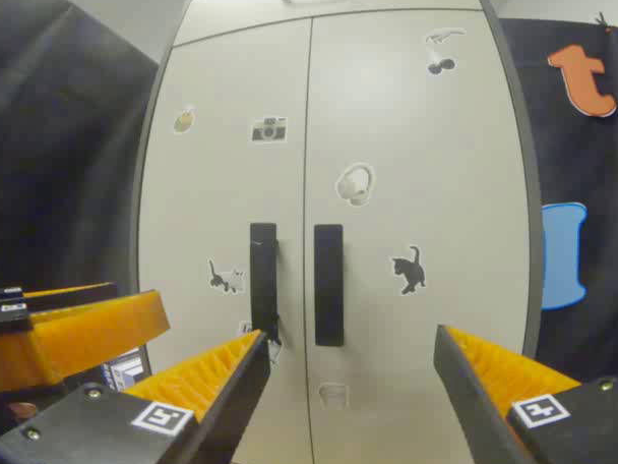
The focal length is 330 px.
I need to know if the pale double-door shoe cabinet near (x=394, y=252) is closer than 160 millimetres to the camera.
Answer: No.
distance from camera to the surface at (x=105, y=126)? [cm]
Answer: 78.7 centimetres.
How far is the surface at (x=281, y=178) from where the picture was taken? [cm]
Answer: 36.9 centimetres.
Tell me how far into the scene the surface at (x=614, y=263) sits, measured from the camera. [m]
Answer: 0.543 metres.
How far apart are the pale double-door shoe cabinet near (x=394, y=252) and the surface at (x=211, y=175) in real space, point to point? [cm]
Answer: 24.9 centimetres.
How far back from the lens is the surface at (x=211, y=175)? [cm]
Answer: 39.9 centimetres.
